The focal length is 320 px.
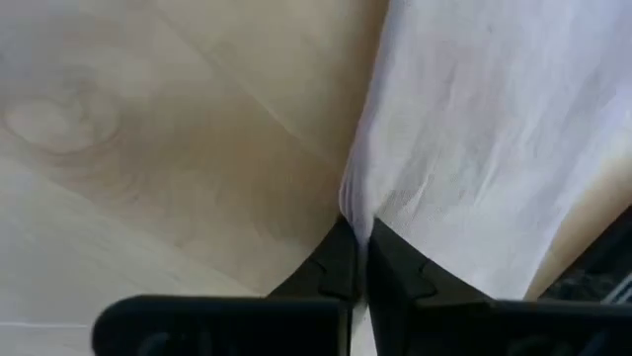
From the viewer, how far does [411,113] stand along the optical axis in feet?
0.350

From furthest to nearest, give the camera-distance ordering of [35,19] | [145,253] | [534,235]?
[534,235], [145,253], [35,19]

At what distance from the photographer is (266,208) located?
0.094m

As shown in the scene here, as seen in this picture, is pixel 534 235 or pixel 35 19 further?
pixel 534 235

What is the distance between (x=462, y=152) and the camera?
12.1 centimetres

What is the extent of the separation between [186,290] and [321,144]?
58 mm

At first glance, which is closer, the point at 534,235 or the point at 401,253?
the point at 401,253

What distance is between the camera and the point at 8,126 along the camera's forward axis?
0.066 m

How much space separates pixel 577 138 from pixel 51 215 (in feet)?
0.625

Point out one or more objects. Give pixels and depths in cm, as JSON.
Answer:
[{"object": "napkin", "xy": [464, 148], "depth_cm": 12.1}]

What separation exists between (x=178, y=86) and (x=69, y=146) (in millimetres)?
27

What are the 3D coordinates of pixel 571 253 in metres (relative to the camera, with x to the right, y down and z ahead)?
(0.137, 0.039, 0.171)

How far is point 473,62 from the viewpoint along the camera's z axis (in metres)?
0.108

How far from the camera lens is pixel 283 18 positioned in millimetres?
78

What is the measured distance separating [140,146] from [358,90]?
0.060m

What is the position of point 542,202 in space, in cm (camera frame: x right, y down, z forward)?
(10.4, 1.0, 14.8)

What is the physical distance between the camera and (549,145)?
0.136 meters

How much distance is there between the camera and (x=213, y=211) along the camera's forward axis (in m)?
0.089
